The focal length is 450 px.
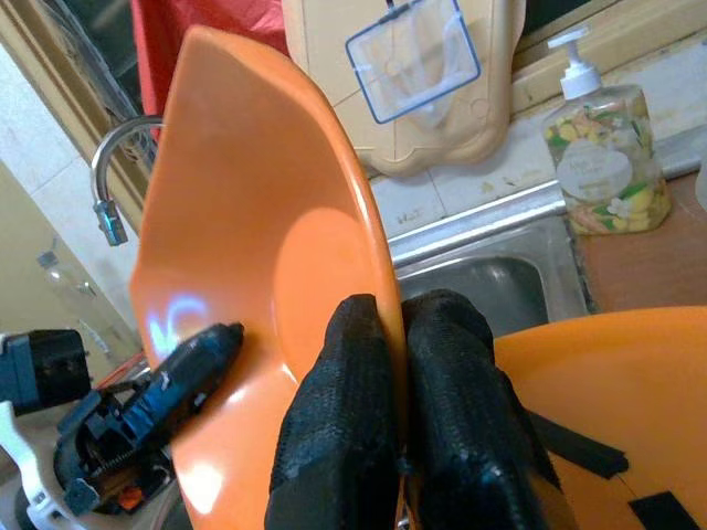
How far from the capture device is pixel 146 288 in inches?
9.75

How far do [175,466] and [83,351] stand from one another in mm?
90

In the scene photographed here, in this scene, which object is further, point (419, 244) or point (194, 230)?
point (419, 244)

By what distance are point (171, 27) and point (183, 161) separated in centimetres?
58.5

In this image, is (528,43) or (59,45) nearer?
(528,43)

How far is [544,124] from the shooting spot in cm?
41.5

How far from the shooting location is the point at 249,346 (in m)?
0.24

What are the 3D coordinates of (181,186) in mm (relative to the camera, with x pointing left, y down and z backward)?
(81, -36, -209)

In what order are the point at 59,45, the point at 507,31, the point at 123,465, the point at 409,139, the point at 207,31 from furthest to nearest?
the point at 59,45 → the point at 409,139 → the point at 507,31 → the point at 123,465 → the point at 207,31

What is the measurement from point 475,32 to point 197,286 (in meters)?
0.41

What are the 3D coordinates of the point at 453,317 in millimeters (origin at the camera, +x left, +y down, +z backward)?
(-18, 10, -80)

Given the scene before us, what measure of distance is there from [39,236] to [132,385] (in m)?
0.83

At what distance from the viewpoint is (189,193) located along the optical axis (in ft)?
0.69

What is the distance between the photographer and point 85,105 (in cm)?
74.8

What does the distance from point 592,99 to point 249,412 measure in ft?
1.21

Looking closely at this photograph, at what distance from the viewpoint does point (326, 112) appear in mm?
93

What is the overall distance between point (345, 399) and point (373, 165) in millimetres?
547

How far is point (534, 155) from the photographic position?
52.2 cm

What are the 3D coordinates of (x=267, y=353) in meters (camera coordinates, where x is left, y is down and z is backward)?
(0.045, 0.049, -0.236)

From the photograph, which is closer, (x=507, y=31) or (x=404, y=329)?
(x=404, y=329)

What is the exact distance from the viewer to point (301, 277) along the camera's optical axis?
205 millimetres

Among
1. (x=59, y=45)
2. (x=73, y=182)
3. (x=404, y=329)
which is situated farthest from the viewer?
(x=73, y=182)

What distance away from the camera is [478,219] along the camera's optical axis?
55.7 cm
